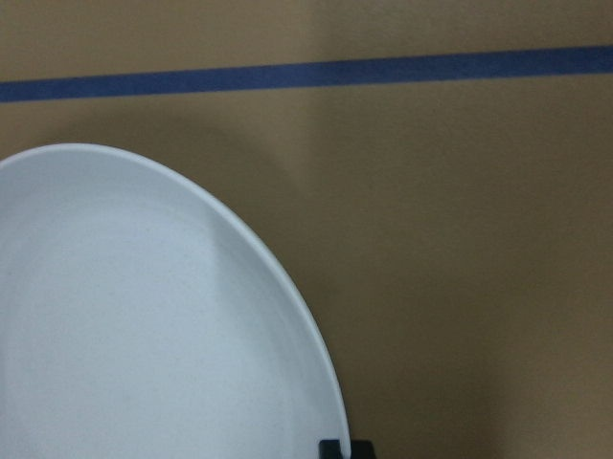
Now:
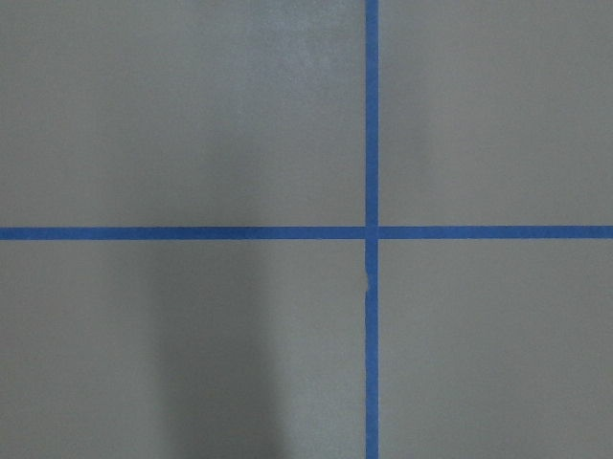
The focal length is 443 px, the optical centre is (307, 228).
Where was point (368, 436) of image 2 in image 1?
out of view
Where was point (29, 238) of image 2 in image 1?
[92, 95]
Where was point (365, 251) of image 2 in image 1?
out of view
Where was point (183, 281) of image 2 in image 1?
[347, 165]
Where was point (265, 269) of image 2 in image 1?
[510, 138]
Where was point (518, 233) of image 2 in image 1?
out of view
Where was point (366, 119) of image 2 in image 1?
out of view
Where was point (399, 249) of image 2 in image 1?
out of view
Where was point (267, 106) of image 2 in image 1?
out of view
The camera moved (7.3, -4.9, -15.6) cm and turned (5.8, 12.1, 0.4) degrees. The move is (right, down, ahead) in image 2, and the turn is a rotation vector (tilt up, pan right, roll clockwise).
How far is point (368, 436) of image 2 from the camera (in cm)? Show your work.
Same point in image 1: out of view, so can't triangulate
Estimated depth ≈ 34.2 cm
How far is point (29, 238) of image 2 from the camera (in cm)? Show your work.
Same point in image 1: (92, 95)
Lens distortion: small
With the camera's turn undone = (92, 95) rotated by (-5.8, -12.1, -0.4) degrees = (-32, 130)
Parallax in y = 130 − 238 = -108 px
Pixels from centre = 130 − 228 = -98 px
Depth = (focal length × move down − pixels from centre × move ahead) ÷ parallax = (443 × (-4.9) − (-98) × (-15.6)) ÷ (-108) = (-2170.7 − 1528.8) ÷ (-108) = -3699.5 ÷ (-108) = 34.3 cm
